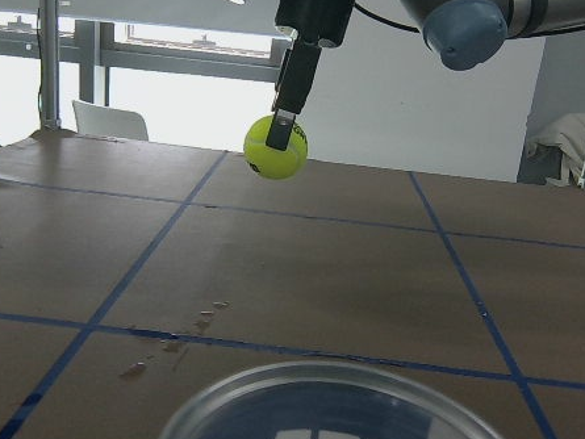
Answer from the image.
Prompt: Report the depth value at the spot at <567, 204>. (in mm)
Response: Somewhere near 1206 mm.

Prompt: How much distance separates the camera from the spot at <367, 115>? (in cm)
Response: Looks like 244 cm.

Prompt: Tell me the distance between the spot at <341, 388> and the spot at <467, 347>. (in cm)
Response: My estimate is 16 cm.

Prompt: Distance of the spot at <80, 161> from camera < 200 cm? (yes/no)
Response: Yes.

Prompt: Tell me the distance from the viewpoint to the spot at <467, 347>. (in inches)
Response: I'd say 24 in.

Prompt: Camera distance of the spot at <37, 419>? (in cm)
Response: Maybe 44 cm.

